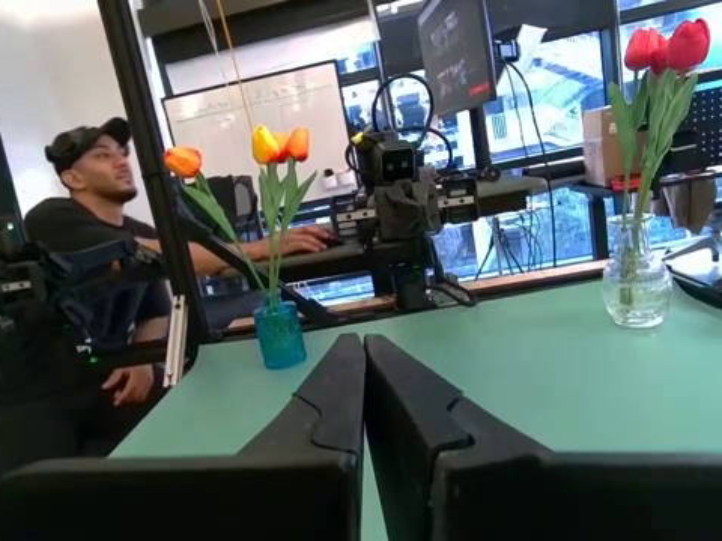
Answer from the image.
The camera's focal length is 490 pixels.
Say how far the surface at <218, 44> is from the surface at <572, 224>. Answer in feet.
Close to 8.5 ft.
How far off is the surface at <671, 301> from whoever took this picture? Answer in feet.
About 2.2 ft from the camera.
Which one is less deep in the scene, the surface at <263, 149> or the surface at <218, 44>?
The closer one is the surface at <263, 149>.
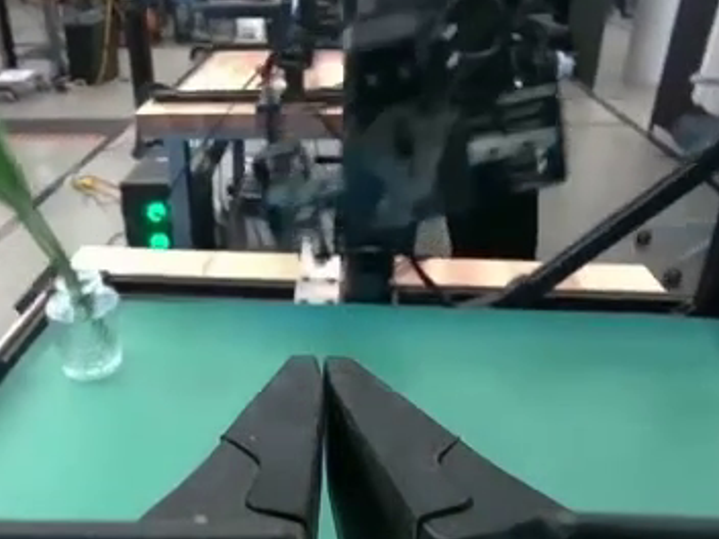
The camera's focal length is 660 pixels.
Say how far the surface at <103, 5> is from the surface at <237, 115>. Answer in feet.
Close to 13.4 ft.
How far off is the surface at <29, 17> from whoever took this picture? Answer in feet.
About 17.3 ft from the camera.
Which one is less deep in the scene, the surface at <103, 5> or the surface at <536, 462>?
The closer one is the surface at <536, 462>.
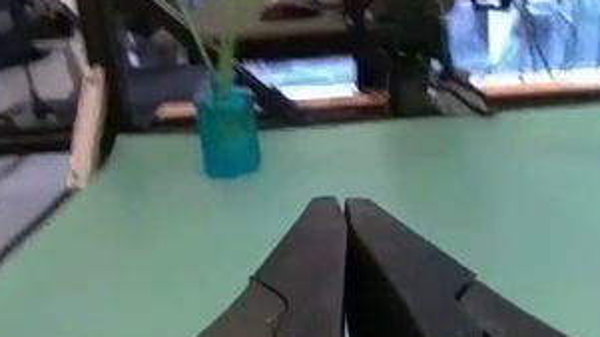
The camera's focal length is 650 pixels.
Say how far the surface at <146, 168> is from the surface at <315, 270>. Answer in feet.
Close to 2.2 ft.
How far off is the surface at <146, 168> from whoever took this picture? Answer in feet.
About 2.4 ft from the camera.
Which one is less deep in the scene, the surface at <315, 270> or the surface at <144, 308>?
The closer one is the surface at <315, 270>.
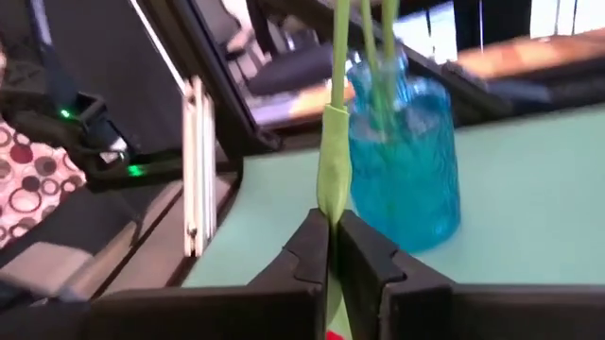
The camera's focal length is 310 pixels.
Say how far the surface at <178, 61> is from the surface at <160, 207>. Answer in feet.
Close to 0.5 ft.
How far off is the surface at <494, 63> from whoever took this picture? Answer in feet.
About 1.0 ft from the camera.
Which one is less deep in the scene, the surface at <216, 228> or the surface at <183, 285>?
The closer one is the surface at <183, 285>.
